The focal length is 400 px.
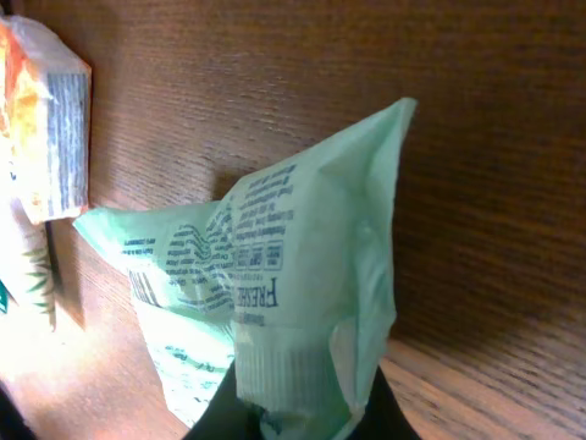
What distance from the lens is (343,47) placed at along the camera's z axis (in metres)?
0.09

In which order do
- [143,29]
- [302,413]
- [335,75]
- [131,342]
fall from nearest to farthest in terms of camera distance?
[302,413] → [335,75] → [143,29] → [131,342]

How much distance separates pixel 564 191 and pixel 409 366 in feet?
0.18

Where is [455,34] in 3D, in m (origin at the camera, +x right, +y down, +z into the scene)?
(0.031, -0.036, 0.075)

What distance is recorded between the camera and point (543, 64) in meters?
0.07

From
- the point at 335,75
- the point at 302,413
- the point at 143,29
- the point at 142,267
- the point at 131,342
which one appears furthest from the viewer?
the point at 131,342

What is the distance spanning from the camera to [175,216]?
4.48 inches

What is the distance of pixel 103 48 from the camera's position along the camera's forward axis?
0.513 feet

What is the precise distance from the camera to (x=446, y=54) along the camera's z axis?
77mm

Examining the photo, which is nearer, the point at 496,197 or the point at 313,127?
the point at 496,197

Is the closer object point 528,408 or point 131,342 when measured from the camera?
point 528,408

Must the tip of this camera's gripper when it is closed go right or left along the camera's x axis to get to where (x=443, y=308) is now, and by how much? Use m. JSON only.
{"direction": "right", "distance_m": 0.033}

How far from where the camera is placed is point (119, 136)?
0.538 feet

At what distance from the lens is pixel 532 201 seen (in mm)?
74

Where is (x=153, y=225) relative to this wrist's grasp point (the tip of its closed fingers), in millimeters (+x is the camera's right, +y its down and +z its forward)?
(-42, -33, 21)

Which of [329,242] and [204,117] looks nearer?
[329,242]

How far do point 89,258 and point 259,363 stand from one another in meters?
0.18

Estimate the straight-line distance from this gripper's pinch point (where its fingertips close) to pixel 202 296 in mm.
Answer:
32

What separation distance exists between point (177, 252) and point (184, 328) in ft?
0.08

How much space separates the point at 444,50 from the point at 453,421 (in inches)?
3.35

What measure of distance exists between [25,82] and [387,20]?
13.7 cm

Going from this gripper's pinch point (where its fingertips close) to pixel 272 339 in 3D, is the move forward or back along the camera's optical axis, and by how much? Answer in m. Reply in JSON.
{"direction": "back", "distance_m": 0.028}

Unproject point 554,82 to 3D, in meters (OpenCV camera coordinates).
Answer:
(0.045, -0.024, 0.067)

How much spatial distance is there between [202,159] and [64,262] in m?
0.16

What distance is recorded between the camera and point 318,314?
6.6cm

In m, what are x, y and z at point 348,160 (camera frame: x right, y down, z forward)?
(0.009, -0.010, 0.068)

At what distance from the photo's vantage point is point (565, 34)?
65 millimetres
